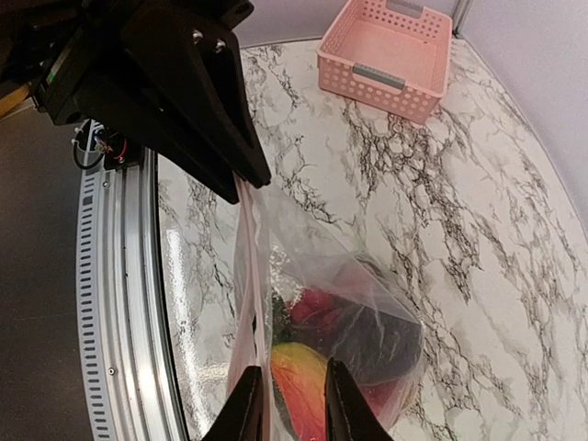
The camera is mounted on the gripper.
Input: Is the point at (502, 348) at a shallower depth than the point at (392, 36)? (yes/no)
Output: Yes
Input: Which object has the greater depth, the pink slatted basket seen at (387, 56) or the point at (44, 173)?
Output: The pink slatted basket seen at (387, 56)
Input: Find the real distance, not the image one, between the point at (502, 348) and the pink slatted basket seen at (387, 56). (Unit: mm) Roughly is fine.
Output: Around 553 mm
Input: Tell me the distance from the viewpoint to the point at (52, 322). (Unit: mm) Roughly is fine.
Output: Around 350 mm
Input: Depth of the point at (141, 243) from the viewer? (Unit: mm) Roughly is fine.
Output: Around 401 mm
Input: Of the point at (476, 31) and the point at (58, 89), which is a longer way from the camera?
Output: The point at (476, 31)
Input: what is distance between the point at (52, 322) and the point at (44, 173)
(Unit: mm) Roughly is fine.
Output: Around 269 mm
